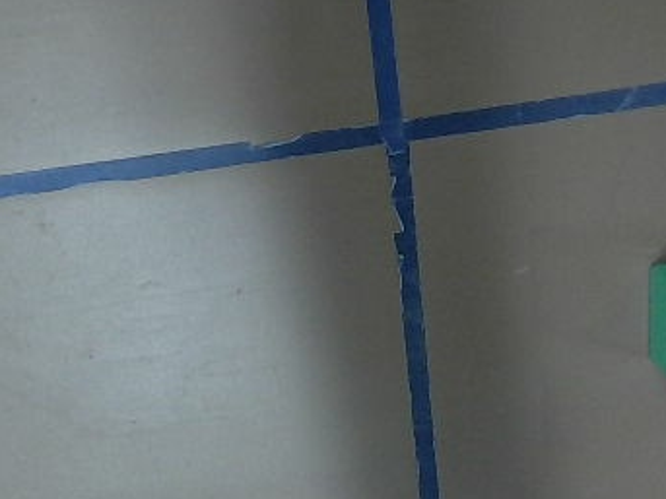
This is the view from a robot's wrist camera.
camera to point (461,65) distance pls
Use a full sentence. The camera depth at point (461,65) is 15.3 in.
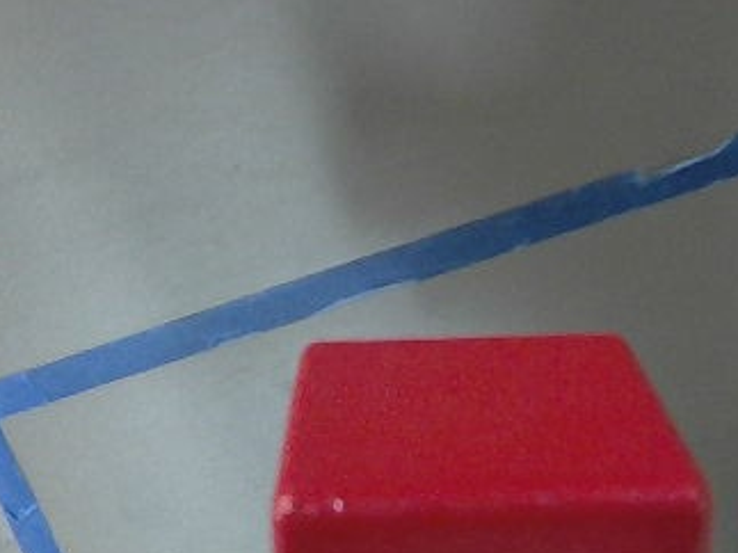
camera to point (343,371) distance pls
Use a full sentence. The camera depth at point (343,371) is 6.2 in.
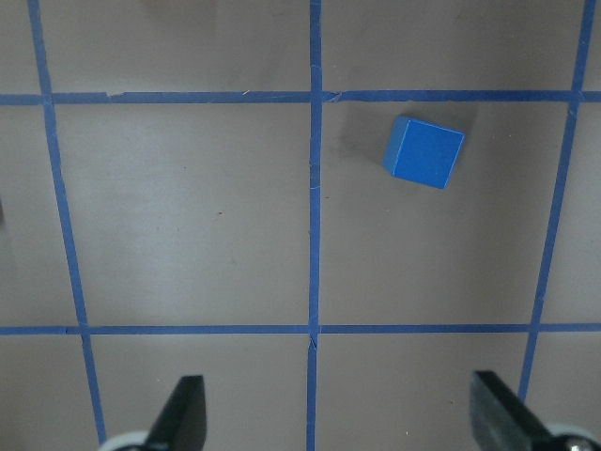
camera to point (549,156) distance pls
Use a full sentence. The camera depth at point (549,156) is 16.3 in.
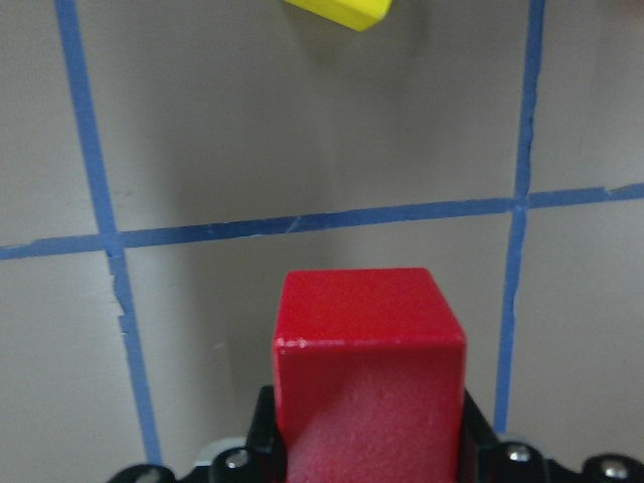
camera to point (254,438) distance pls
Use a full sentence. The camera depth at point (254,438) is 4.7 in.
